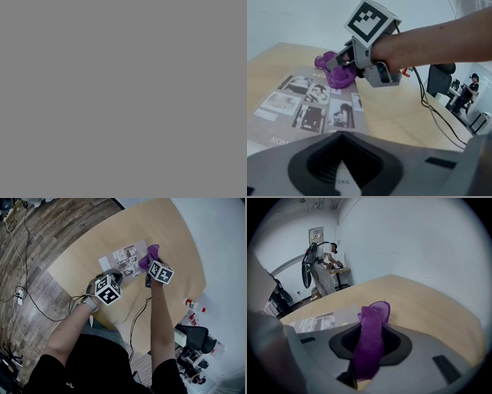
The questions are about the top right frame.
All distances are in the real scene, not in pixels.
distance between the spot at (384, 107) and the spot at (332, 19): 70 cm.
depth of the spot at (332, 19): 51 cm.
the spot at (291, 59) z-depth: 29 cm.
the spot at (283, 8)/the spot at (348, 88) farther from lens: The spot at (283, 8).
